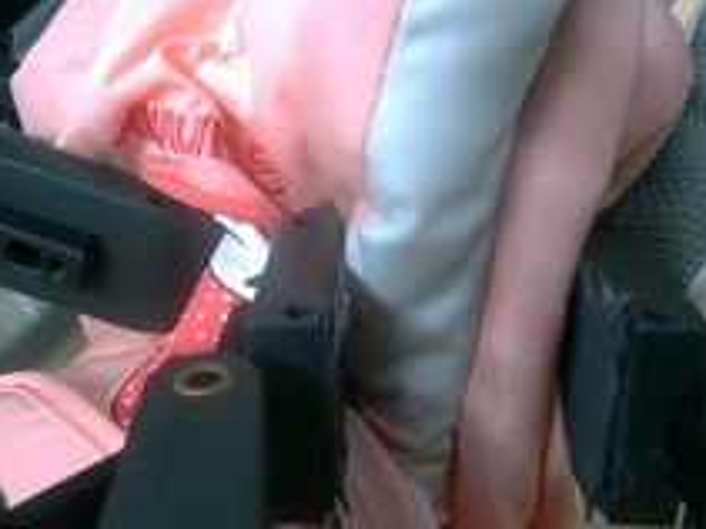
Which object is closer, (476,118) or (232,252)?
(476,118)

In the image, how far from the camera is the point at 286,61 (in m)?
0.087

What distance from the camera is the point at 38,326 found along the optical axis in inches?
9.70

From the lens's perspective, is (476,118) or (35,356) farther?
(35,356)

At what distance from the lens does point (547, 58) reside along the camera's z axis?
0.080 meters

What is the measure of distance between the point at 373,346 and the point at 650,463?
0.109ft

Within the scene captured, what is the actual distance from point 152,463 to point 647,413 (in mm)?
50

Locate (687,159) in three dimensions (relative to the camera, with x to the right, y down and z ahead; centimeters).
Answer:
(4.5, -1.4, 9.5)

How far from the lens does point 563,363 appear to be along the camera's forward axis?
3.60 inches

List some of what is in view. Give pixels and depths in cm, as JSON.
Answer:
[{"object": "glove", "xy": [453, 135], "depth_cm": 7.5}]

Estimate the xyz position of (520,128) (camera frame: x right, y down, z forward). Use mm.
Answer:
(19, -15, 82)

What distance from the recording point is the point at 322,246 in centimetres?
8.8

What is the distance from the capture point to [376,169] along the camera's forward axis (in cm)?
7.9

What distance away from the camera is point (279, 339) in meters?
0.072

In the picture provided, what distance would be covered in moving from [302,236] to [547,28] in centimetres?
3.7

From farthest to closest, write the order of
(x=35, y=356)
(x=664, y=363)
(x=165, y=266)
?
1. (x=35, y=356)
2. (x=165, y=266)
3. (x=664, y=363)

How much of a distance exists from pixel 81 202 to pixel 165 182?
0.012m

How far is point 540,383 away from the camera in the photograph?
89 mm
